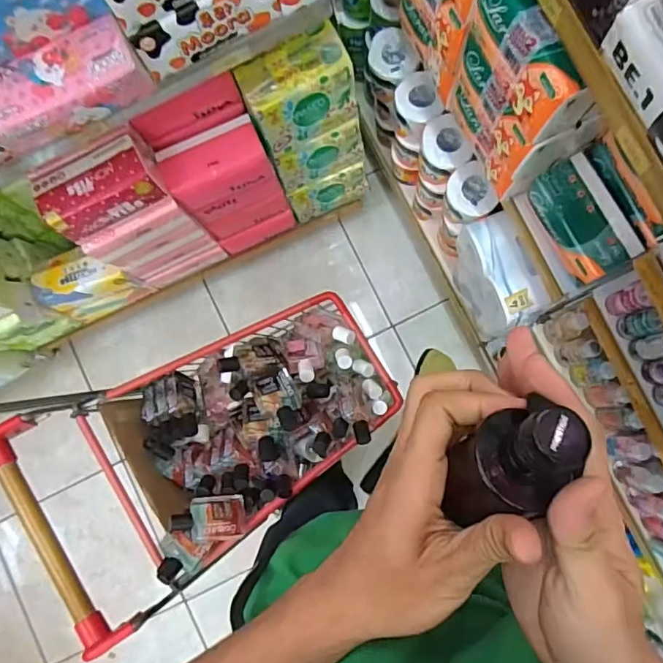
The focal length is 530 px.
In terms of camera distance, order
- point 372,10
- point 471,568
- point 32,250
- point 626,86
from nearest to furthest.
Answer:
1. point 471,568
2. point 626,86
3. point 372,10
4. point 32,250

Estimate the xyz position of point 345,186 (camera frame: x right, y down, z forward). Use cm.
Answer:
(3.3, -32.7, 121.9)

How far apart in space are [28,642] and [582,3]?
173.8cm

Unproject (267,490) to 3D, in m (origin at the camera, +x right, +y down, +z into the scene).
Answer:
(-0.096, 0.241, 0.797)

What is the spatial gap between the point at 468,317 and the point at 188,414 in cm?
69.8

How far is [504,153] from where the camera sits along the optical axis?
0.753m

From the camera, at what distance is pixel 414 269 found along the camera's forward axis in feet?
4.492

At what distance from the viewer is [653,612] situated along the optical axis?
1081 mm

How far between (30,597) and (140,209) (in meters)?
1.107

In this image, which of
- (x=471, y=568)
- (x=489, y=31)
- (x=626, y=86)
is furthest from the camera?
(x=489, y=31)

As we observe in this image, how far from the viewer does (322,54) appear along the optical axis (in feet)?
2.951

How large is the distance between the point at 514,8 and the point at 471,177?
400 mm

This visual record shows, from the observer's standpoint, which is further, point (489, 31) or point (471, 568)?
point (489, 31)

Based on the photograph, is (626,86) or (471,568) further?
(626,86)

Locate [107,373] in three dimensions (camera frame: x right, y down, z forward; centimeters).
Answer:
(-59.2, 11.2, 142.9)

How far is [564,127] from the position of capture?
0.671m

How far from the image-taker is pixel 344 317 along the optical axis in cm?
85.1

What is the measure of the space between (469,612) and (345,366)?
1.599 ft

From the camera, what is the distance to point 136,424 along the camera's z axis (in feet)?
2.800

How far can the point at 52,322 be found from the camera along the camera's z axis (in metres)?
1.203

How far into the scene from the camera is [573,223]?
0.779 meters

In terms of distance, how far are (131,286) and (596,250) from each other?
0.942 meters

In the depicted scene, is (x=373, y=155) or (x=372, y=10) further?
(x=373, y=155)
